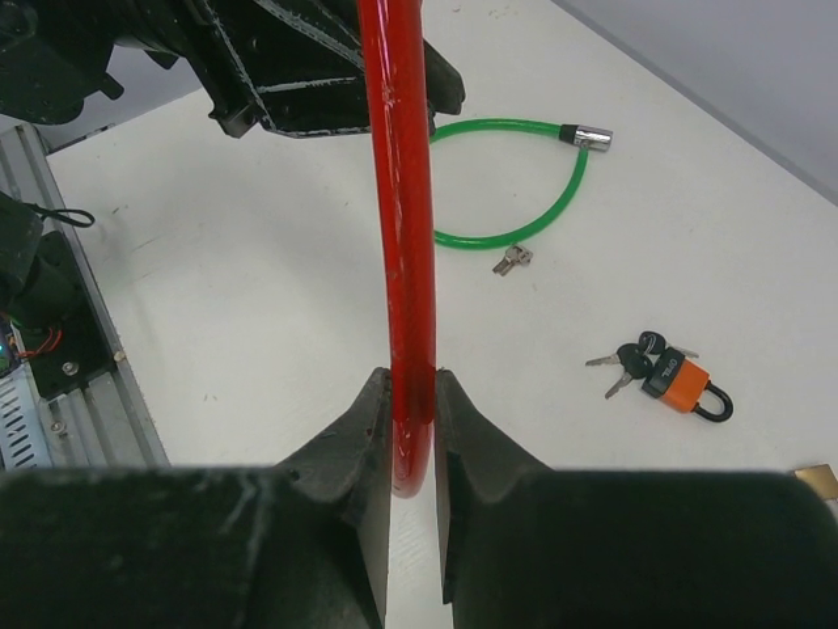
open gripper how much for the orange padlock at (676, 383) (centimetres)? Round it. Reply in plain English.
The orange padlock at (676, 383) measures 4 centimetres across.

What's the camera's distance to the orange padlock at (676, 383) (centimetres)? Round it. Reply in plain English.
In camera coordinates, the orange padlock at (676, 383) has a depth of 43 centimetres.

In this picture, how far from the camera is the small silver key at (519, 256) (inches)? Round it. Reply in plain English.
Looking through the camera, the small silver key at (519, 256) is about 21 inches away.

